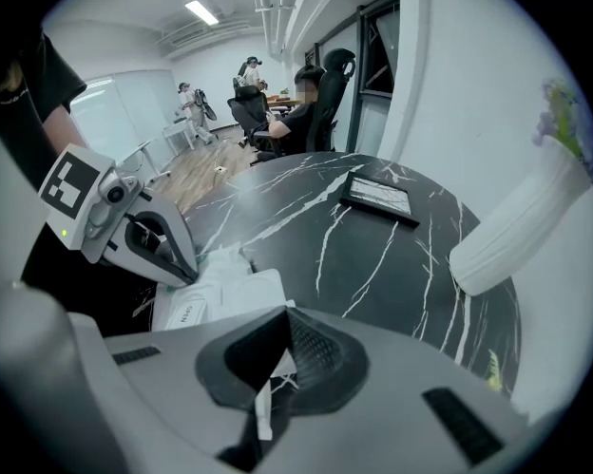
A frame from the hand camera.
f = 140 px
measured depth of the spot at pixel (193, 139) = 3118 mm
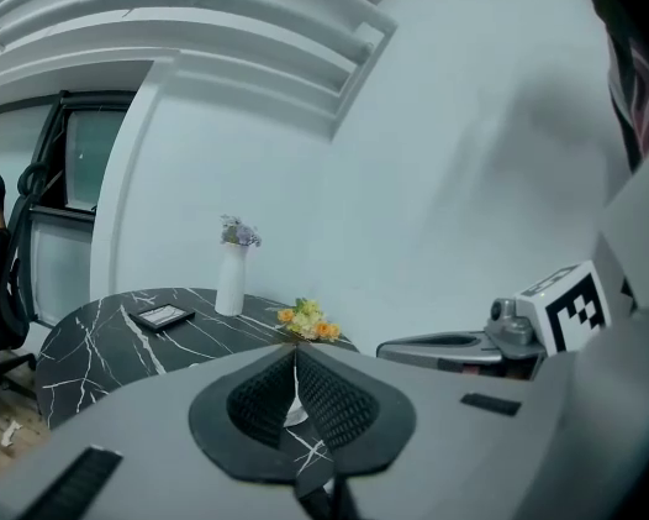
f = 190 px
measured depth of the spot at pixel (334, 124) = 952 mm
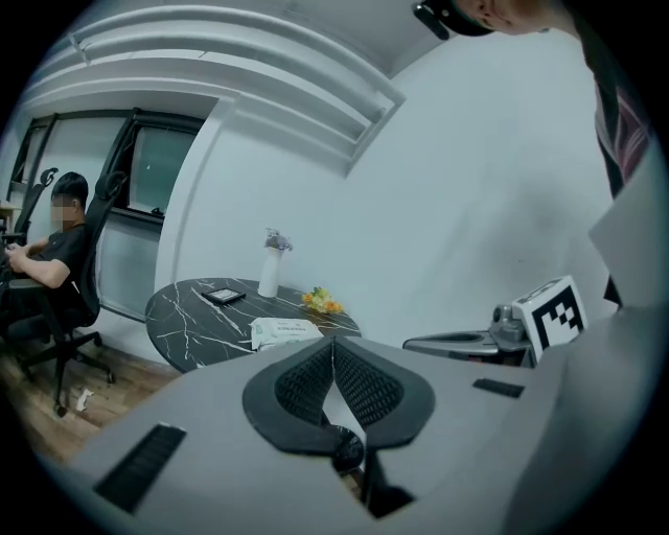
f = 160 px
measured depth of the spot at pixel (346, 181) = 1122 mm
